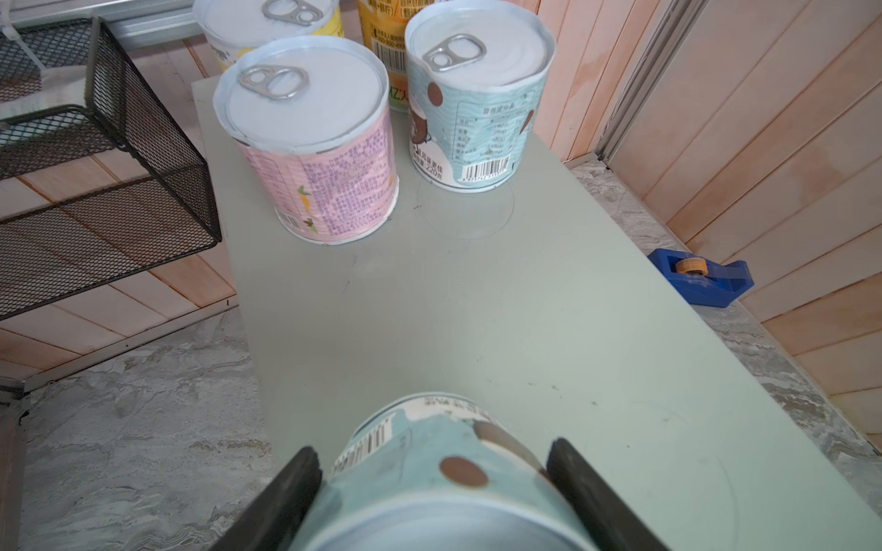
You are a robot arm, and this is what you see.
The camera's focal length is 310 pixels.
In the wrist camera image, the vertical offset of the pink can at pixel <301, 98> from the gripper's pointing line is 9.5 cm up.
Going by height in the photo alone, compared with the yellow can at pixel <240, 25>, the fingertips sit lower.
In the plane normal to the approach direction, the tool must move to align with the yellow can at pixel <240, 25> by 9.6 cm to the left and 12.8 cm up.
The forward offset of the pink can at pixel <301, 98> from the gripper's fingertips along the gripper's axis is 9.6 cm.
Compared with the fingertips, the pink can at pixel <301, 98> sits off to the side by 5.6 cm to the left.
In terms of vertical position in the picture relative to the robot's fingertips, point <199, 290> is further up.
